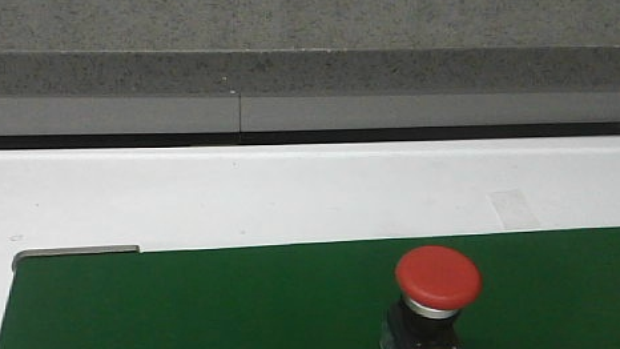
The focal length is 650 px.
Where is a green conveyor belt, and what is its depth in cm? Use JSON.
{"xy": [119, 348], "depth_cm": 36.5}
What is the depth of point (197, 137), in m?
0.61
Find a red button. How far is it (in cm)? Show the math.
Location: (435, 275)
Edge pixels: (397, 277), (480, 277)
Apparent size = 480 - 397 = 83 px
Real size ≈ 3.8 cm
Distance = focal length × real size / apparent size = 650 × 3.8 / 83 = 29.8 cm
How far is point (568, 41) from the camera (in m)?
0.54
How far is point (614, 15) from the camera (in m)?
0.57
